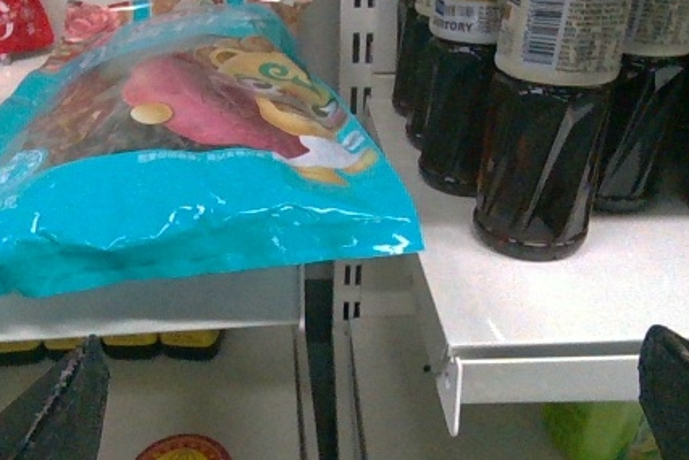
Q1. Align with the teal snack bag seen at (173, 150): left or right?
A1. Left

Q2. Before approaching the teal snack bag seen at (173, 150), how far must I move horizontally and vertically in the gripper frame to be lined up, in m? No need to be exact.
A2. Left 0.06 meters; down 0.04 meters

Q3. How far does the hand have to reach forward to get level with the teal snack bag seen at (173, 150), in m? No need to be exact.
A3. 0.17 meters

